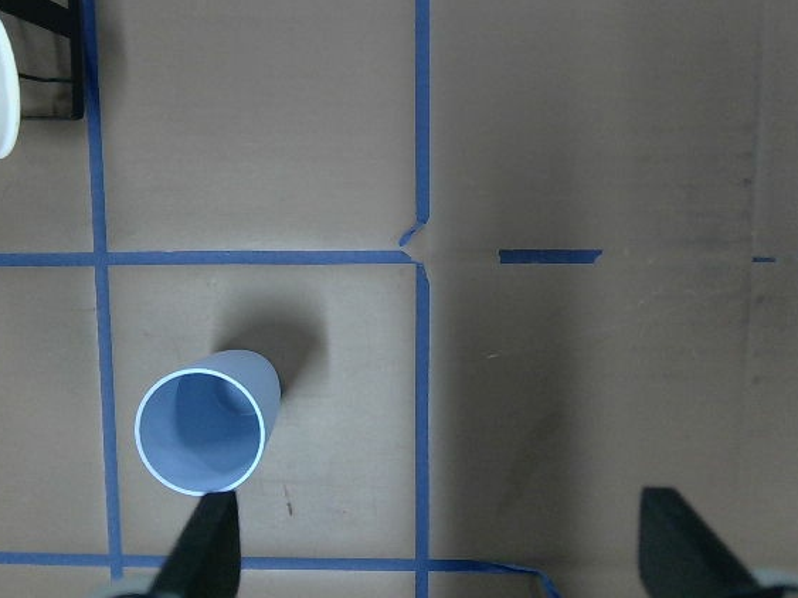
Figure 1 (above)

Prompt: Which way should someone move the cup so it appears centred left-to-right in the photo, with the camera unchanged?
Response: right

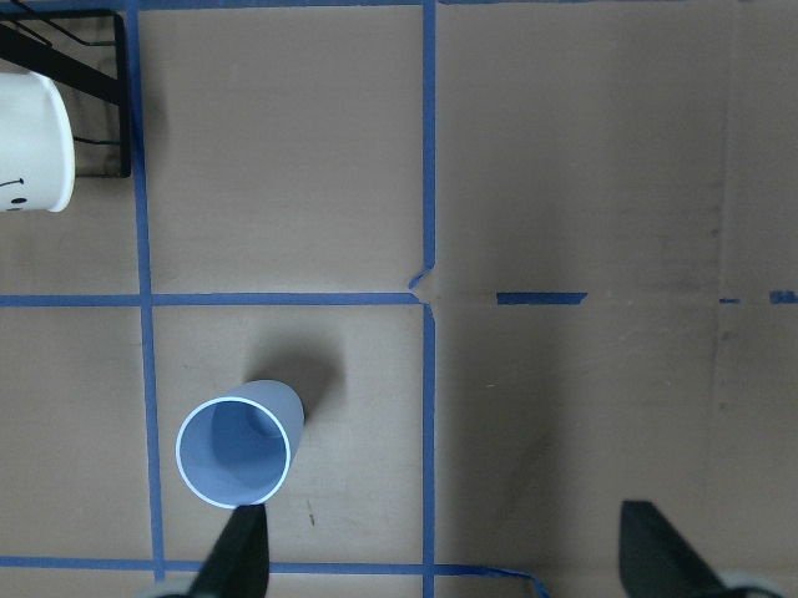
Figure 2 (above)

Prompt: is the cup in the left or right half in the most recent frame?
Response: left

